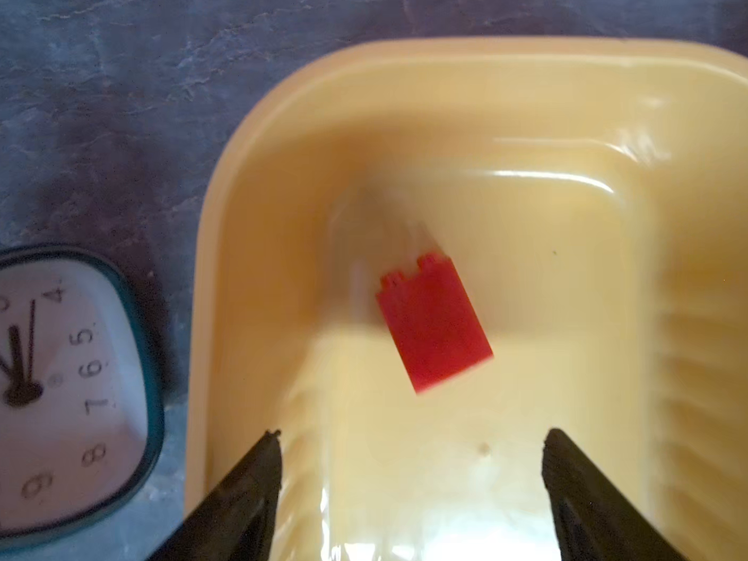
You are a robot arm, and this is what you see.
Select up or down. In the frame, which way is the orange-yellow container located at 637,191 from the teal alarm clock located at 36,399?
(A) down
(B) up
B
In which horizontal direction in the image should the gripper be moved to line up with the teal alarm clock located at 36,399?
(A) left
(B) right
A
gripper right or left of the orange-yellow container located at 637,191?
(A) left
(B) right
A
